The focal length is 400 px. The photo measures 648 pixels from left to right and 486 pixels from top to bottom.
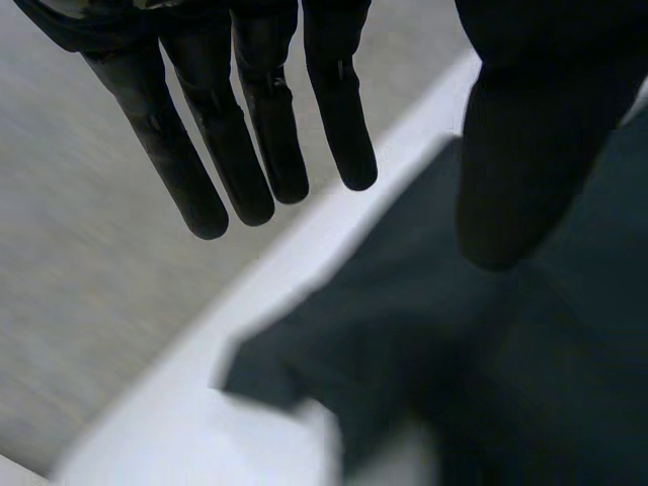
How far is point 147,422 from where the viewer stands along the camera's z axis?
21.80 inches

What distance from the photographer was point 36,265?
1.982 ft

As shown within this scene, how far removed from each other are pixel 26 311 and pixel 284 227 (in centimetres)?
43.6

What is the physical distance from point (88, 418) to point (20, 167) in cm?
41.6

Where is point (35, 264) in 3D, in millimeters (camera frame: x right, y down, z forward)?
(-443, 28, 603)

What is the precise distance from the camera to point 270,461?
33.8cm

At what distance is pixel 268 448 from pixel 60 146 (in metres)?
0.544

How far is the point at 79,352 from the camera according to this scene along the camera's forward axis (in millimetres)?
643

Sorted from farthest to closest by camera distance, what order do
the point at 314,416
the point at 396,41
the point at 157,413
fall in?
the point at 396,41 > the point at 157,413 > the point at 314,416

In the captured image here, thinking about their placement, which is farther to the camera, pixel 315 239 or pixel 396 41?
pixel 396 41

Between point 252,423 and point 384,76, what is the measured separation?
2.349ft

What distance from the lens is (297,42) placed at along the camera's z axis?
2.418ft

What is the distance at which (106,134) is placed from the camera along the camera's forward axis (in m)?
0.624

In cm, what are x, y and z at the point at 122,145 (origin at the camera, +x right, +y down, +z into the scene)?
(-32.7, -16.3, 63.6)

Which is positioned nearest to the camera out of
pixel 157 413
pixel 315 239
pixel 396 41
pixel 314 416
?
pixel 314 416

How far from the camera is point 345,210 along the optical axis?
0.678 m

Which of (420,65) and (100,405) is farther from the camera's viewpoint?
(420,65)

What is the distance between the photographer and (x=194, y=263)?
706 millimetres

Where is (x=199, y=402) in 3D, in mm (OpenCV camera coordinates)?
(-157, 196, 495)

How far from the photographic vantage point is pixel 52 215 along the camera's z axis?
0.605 metres

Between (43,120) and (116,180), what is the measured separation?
128 mm

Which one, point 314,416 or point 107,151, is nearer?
point 314,416

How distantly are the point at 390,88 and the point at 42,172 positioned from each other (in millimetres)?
655
